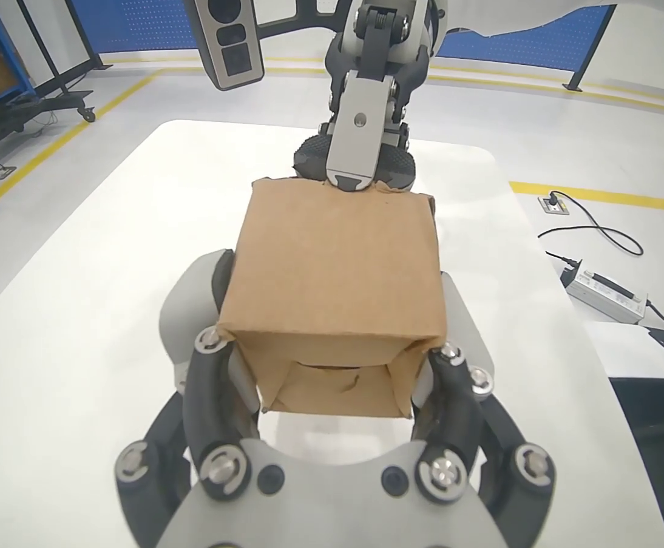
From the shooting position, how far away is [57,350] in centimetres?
24.3

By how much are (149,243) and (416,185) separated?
14.21 inches

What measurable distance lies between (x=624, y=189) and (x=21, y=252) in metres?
2.96

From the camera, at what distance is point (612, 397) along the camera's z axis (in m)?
0.24

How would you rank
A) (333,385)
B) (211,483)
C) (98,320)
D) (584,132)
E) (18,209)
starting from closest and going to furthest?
(211,483)
(333,385)
(98,320)
(18,209)
(584,132)

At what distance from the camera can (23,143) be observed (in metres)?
1.73

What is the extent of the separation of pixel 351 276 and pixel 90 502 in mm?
236

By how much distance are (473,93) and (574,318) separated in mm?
2722

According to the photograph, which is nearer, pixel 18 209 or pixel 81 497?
pixel 81 497

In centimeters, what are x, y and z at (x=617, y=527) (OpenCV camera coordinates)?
(20.0, 17.7, 17.4)

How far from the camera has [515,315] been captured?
0.29 metres

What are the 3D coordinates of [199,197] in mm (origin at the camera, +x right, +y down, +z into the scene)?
(-176, -102, 386)

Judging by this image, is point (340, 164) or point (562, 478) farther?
point (562, 478)

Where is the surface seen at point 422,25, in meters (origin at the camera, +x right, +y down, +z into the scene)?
(0.045, -0.123, 0.138)

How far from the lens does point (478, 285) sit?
312mm

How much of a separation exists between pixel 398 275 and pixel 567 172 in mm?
2097

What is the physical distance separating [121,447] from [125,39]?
3.67 meters

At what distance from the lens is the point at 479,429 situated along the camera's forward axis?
0.07 metres

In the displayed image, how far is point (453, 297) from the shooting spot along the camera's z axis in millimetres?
107

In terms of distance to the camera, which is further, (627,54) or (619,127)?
(627,54)

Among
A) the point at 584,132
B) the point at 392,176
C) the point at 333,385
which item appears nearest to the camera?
the point at 333,385

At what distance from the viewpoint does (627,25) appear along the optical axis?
7.091 feet

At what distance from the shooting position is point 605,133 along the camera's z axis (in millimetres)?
1933
